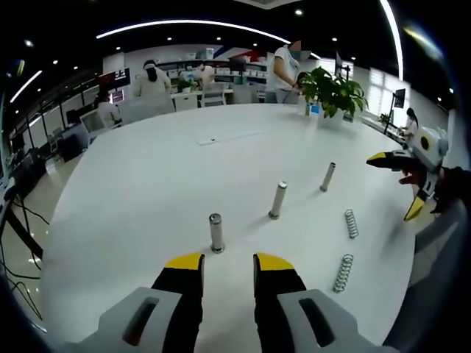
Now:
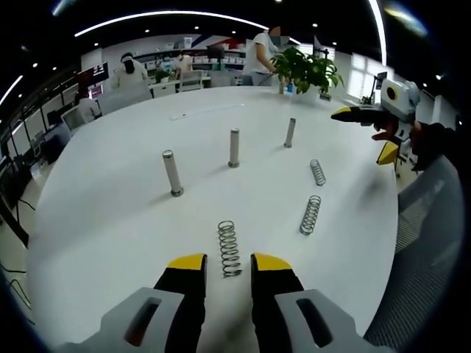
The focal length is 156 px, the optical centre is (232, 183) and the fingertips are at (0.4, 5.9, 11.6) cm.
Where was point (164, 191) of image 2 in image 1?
[202, 245]
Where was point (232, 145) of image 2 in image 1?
[276, 198]
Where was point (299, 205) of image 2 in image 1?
[332, 259]
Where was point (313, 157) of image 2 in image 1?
[348, 206]
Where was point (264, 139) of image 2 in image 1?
[300, 179]
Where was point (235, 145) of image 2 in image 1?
[280, 199]
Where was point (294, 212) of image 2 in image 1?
[328, 266]
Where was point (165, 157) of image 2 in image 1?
[212, 222]
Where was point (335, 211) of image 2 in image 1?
[363, 266]
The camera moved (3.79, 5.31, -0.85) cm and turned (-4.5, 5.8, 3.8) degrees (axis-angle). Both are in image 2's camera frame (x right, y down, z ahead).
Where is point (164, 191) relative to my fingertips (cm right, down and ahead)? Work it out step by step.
Match in image 1: (202, 245)
Lens distortion: too large to triangulate
Depth by eye ~ 18.8 cm
Right of the camera ~ -8.7 cm
Down from the camera ~ 1.1 cm
Offset = (right, down, depth) - fingertips = (-8.7, 1.1, 18.8) - (0.4, 5.9, 11.6) = (-9.1, -4.8, 7.2) cm
Would closing now pinch that exact spot? no
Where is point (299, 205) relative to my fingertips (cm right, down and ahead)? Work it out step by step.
Match in image 1: (332, 259)
Lens distortion: too large to triangulate
Depth by eye ~ 17.5 cm
Right of the camera ~ 8.1 cm
Down from the camera ~ 2.7 cm
Offset = (right, down, depth) - fingertips = (8.1, 2.7, 17.5) - (0.4, 5.9, 11.6) = (7.7, -3.2, 5.9) cm
Would closing now pinch that exact spot? no
